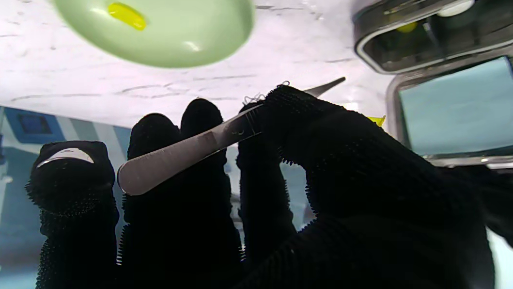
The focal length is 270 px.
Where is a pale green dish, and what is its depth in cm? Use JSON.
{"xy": [193, 4], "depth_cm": 14.7}
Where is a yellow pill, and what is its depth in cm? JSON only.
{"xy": [122, 12], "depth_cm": 15.0}
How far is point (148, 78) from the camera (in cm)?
24.6
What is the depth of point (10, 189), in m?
0.467
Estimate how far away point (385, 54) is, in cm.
17.4
